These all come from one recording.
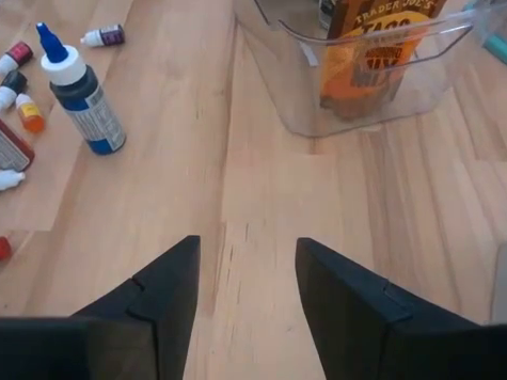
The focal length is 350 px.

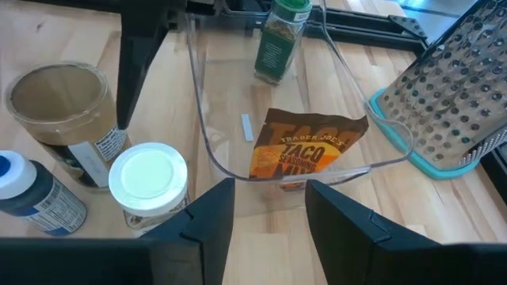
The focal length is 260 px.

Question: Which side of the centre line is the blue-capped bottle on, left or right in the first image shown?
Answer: left

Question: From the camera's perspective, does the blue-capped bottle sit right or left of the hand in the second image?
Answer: left

